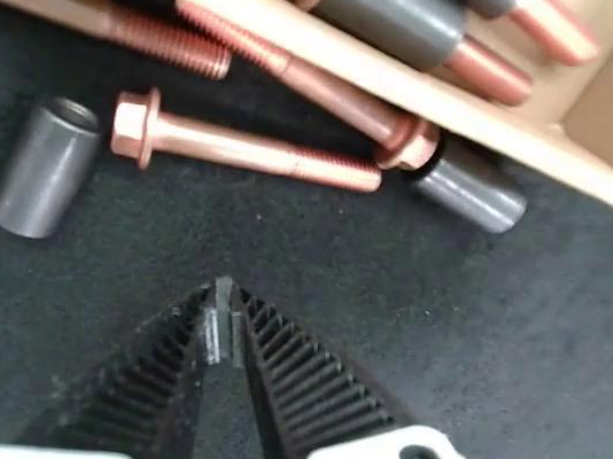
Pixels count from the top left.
Q: How far into the scene is the loose copper bolt @ 229,145, counting from the camera? Answer in mm. Return JSON.
A: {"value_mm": 133}
Q: Along whichever side is longest, how long is the loose grey sleeve @ 47,166? Answer in mm. Return JSON.
A: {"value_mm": 36}
Q: Guess how far the loose grey sleeve @ 47,166 is from the lens. Answer in mm. Return JSON.
A: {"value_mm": 122}
